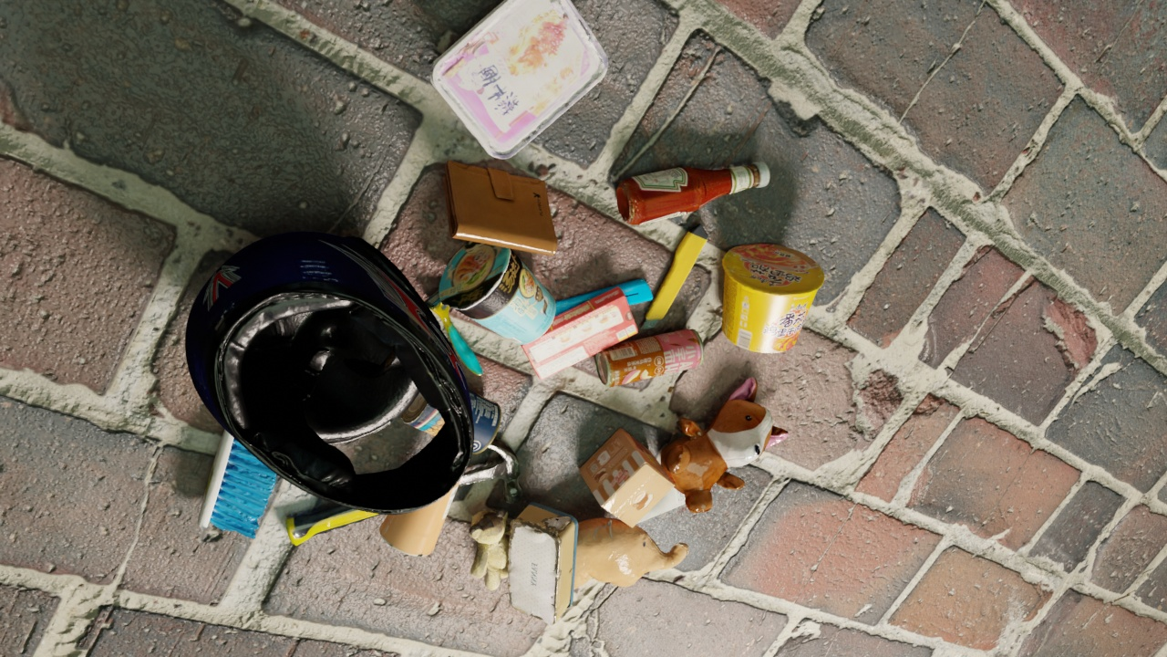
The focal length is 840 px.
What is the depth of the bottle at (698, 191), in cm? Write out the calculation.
Edges: (617, 204), (770, 172)
Physical span across the line of sight ≈ 20.3 cm
Span in pixels = √((770 − 617)² + (204 − 172)²) = 156 px
Distance from the camera = focal length × physical span / span in pixels = 840 × 20.3 / 156 = 109.3 cm
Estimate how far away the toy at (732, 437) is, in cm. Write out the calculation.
Edges: (670, 477), (771, 414)
Physical span across the line of sight ≈ 18.1 cm
Span in pixels = √((771 − 670)² + (477 − 414)²) = 119 px
Distance from the camera = focal length × physical span / span in pixels = 840 × 18.1 / 119 = 127.8 cm
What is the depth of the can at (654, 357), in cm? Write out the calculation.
Edges: (596, 369), (702, 344)
Physical span across the line of sight ≈ 15.4 cm
Span in pixels = √((702 − 596)² + (369 − 344)²) = 109 px
Distance from the camera = focal length × physical span / span in pixels = 840 × 15.4 / 109 = 118.7 cm
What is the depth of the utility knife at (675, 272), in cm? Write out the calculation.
Edges: (702, 225), (646, 328)
Physical span across the line of sight ≈ 16.3 cm
Span in pixels = √((702 − 646)² + (328 − 225)²) = 117 px
Distance from the camera = focal length × physical span / span in pixels = 840 × 16.3 / 117 = 117.0 cm
